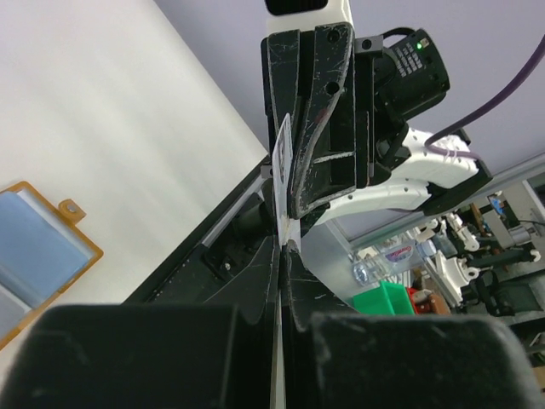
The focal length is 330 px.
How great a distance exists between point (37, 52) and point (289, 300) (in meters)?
0.48

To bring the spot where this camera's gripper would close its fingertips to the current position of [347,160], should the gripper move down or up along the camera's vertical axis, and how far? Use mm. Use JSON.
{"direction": "up", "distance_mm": 47}

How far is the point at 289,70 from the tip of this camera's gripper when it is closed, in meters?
0.11

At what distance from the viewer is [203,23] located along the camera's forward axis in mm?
696

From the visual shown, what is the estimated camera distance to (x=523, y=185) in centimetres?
78.1

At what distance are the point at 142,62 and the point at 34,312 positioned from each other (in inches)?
16.53

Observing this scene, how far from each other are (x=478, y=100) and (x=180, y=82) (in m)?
0.56

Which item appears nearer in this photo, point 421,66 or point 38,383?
point 38,383

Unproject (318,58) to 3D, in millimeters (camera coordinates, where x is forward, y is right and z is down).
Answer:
(194, 24, -86)

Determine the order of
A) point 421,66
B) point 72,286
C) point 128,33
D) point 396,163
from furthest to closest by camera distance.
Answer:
point 128,33 > point 396,163 > point 72,286 > point 421,66

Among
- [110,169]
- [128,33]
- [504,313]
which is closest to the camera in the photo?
[110,169]

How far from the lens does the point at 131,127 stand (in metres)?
0.46

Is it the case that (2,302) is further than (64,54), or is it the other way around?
(64,54)

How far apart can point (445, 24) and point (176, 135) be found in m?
0.51

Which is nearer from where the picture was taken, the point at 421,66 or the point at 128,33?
the point at 421,66

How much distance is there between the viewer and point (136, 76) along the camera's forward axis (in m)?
0.52

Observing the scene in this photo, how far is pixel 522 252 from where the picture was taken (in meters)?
1.14

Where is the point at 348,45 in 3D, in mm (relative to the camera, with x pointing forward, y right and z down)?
(191, 42, -92)

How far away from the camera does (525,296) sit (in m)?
3.67

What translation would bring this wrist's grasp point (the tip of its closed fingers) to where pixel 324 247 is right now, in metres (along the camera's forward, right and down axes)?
(0.582, 0.103, 0.074)

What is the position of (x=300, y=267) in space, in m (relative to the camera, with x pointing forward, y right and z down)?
(0.108, 0.008, 0.020)

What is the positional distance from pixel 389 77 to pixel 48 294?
1.119 ft

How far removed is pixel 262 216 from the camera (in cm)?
48.4

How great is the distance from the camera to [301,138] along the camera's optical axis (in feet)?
0.56

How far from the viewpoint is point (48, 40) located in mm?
419

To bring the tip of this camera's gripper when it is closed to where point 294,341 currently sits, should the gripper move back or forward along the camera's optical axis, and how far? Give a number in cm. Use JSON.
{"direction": "back", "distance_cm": 10.2}
